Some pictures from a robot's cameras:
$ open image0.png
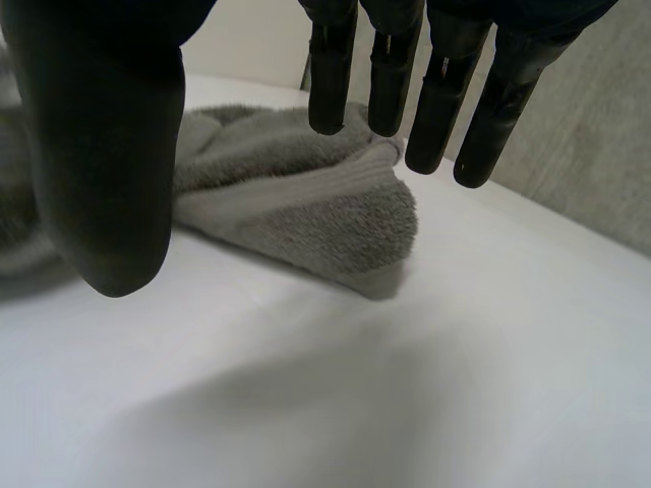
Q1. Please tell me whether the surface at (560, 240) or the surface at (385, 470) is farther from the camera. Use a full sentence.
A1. Measured from the camera, the farther of the surface at (560, 240) and the surface at (385, 470) is the surface at (560, 240).

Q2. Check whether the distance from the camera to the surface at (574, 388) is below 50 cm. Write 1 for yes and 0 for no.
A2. 1

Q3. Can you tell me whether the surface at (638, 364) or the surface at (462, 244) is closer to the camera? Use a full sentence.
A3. When the surface at (638, 364) and the surface at (462, 244) are compared by distance to the camera, the closer is the surface at (638, 364).

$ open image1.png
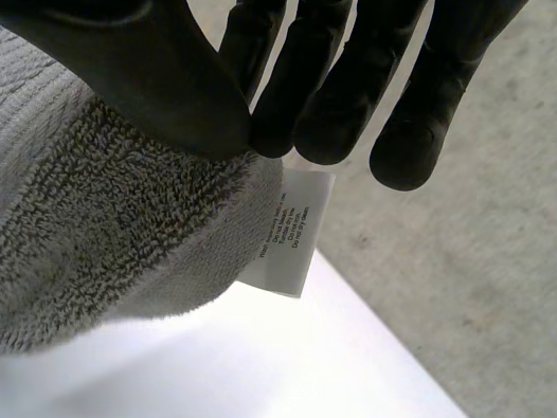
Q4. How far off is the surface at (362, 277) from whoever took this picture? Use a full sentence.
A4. The camera sees the surface at (362, 277) at a depth of 73.4 cm.

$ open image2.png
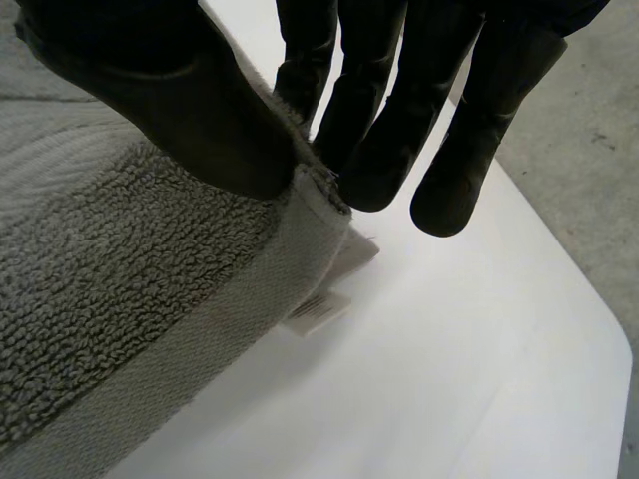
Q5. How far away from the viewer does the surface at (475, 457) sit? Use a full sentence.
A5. The distance between the lens and the surface at (475, 457) is 23.9 cm.

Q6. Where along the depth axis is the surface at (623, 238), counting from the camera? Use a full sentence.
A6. The surface at (623, 238) appears at a camera distance of 47.4 cm.

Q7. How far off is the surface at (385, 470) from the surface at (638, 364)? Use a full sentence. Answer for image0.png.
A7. The surface at (385, 470) lies at a distance from the surface at (638, 364) of about 21.6 cm.

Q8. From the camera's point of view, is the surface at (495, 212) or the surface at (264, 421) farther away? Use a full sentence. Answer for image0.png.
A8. Measured from the camera, the farther of the surface at (264, 421) and the surface at (495, 212) is the surface at (495, 212).

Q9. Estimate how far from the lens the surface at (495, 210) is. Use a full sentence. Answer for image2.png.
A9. The surface at (495, 210) sits 44.3 cm from the camera.

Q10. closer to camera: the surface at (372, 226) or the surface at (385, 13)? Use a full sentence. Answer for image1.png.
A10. Checking the surface at (372, 226) against the surface at (385, 13), the one with less depth is the surface at (385, 13).

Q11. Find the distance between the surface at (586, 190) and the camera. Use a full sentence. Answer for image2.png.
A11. The range from the camera to the surface at (586, 190) is 48.4 cm.

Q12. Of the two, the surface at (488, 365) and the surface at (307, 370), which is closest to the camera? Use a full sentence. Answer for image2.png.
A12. Of the surface at (307, 370) and the surface at (488, 365), the one nearer the lens is the surface at (307, 370).

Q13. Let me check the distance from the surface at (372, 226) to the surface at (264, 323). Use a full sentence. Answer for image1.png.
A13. The straight-line distance between the surface at (372, 226) and the surface at (264, 323) is 29.1 cm.

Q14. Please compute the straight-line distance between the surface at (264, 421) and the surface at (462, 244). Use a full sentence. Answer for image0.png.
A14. The surface at (264, 421) and the surface at (462, 244) are 25.7 cm apart.

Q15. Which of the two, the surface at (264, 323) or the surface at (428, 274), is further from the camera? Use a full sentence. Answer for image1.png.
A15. Of the surface at (264, 323) and the surface at (428, 274), the one farther from the camera is the surface at (428, 274).

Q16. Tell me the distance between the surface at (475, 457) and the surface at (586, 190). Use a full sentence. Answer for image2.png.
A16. The segment joining the surface at (475, 457) and the surface at (586, 190) has a length of 39.2 cm.

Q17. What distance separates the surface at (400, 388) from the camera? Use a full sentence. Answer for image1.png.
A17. The estimated depth of the surface at (400, 388) from the camera is 60.0 cm.

